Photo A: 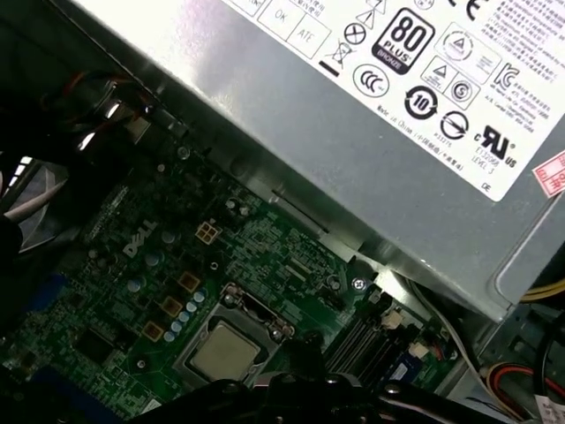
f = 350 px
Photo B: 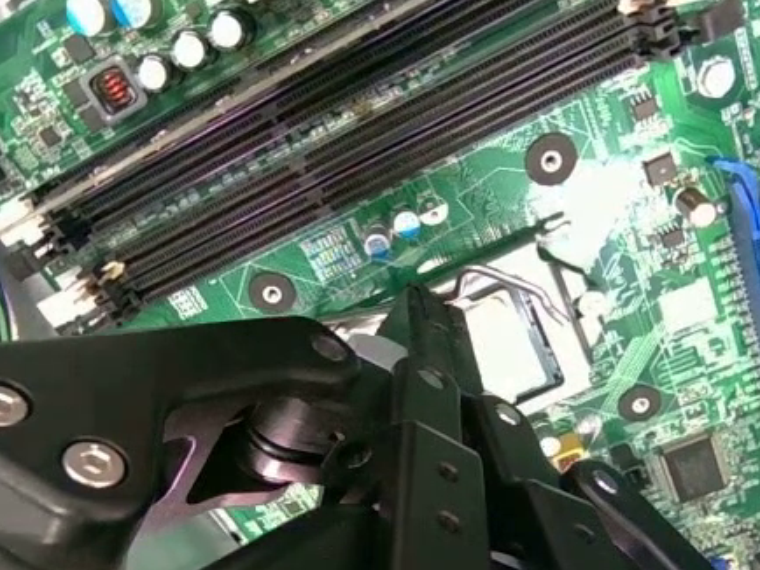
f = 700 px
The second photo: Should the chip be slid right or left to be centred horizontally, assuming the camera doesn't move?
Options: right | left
left
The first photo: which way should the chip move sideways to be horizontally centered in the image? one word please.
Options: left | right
right
